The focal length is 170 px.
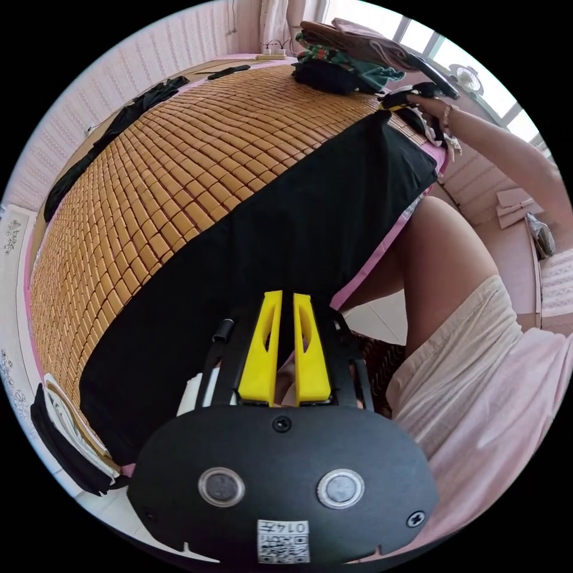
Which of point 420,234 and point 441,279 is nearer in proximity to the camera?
point 441,279

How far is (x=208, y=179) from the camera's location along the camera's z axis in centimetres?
27.6

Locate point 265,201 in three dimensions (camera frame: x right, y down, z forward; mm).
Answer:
(-43, -157, 265)

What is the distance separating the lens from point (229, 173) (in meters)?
0.281

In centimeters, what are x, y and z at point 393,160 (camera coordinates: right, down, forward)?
(27.2, -34.6, 30.8)

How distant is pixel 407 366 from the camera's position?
23.8 cm

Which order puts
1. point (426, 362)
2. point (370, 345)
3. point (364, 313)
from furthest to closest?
point (364, 313) > point (370, 345) > point (426, 362)

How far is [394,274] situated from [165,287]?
592mm

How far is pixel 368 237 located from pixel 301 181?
16.4cm

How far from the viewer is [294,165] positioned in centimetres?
28.5

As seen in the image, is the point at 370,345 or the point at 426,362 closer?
the point at 426,362

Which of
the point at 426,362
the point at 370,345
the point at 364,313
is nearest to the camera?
the point at 426,362

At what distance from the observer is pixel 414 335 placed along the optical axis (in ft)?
0.878

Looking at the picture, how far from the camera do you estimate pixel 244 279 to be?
24.4 centimetres

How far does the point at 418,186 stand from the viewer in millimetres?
316

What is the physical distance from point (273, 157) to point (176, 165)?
0.238 m

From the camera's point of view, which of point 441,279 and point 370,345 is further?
point 370,345

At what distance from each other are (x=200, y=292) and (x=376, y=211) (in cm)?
35.4

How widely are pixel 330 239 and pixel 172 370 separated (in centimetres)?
34.4

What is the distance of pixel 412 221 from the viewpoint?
33.3cm

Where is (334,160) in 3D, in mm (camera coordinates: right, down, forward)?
(96, -285, 291)

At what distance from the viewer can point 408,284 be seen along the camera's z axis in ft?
1.121

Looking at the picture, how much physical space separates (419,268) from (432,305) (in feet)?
0.324
